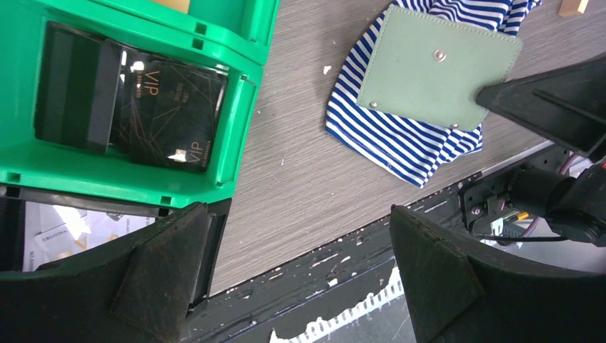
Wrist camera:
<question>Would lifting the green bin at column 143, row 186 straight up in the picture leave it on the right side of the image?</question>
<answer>no</answer>
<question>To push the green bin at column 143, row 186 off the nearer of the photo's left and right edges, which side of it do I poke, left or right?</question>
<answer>right</answer>
